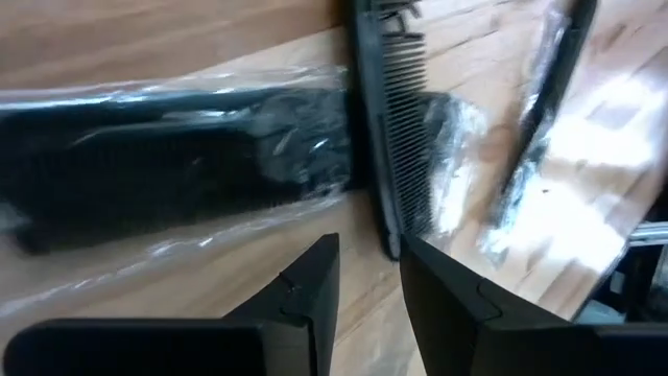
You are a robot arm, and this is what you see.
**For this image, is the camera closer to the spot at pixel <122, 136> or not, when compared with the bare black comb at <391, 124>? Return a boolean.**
true

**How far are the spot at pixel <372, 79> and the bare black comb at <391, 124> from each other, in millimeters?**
~16 mm

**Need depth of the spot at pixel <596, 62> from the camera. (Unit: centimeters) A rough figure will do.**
~20 cm

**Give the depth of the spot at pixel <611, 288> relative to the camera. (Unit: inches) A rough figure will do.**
~22 in

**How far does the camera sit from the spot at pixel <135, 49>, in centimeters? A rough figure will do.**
~6 cm

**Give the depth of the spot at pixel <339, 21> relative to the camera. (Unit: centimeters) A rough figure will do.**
~9 cm

